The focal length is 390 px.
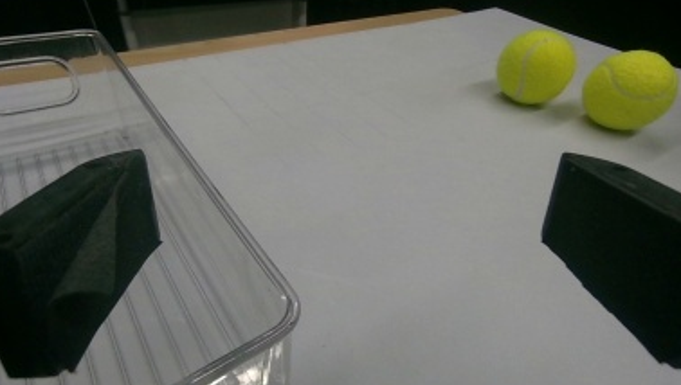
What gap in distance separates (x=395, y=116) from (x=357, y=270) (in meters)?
0.177

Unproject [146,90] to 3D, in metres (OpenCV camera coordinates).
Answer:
(-0.173, -0.091, 0.340)

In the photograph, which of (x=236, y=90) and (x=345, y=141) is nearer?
(x=345, y=141)

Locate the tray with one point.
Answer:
[220, 243]

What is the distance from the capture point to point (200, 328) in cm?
16.8

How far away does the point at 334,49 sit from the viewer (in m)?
0.454

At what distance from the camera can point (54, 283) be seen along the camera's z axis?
0.056 m

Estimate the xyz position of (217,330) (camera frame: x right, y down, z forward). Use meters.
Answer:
(-0.054, 0.060, 0.169)

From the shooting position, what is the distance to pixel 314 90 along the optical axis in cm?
36.3

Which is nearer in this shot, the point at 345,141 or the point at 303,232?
the point at 303,232

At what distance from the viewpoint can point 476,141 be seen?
1.036ft

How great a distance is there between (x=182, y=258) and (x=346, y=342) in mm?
93

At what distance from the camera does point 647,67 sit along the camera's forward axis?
1.017ft

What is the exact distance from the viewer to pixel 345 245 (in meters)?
0.216

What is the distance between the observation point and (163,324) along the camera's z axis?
0.552 ft

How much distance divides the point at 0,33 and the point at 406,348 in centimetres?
164.7

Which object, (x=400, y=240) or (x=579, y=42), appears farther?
(x=579, y=42)

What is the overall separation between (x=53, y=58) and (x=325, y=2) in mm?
1323
